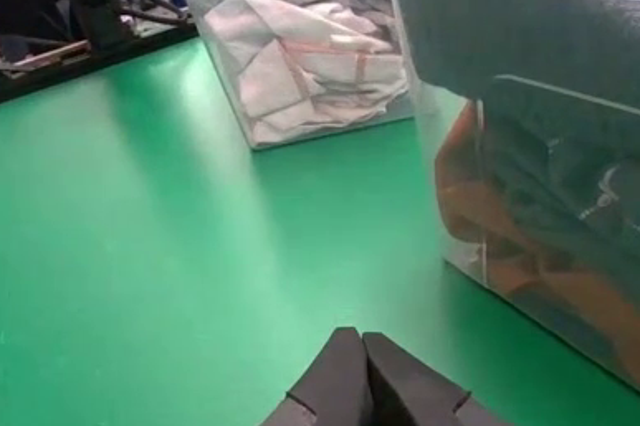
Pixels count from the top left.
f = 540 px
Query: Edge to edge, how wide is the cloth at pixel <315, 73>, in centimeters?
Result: 10.5 centimeters.
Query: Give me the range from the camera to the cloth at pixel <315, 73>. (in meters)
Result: 0.369 meters.
